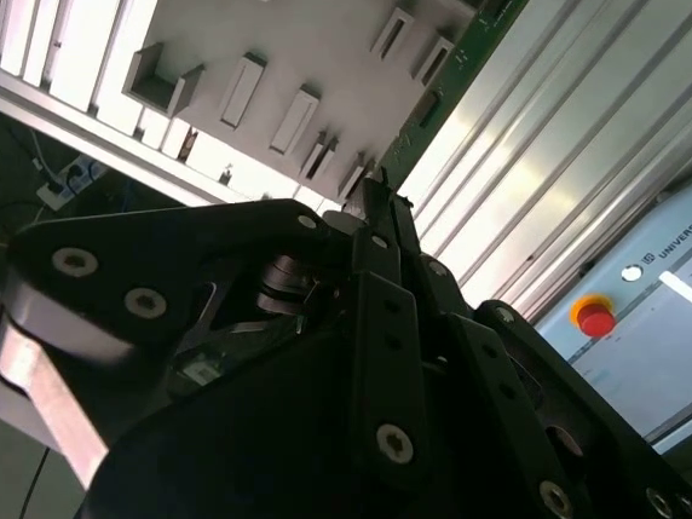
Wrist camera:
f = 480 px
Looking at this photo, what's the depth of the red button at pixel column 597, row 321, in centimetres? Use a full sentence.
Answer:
Seen from the camera, the red button at pixel column 597, row 321 lies at a depth of 41.2 centimetres.
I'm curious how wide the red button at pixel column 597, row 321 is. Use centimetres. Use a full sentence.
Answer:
The real width of the red button at pixel column 597, row 321 is roughly 2.8 centimetres.
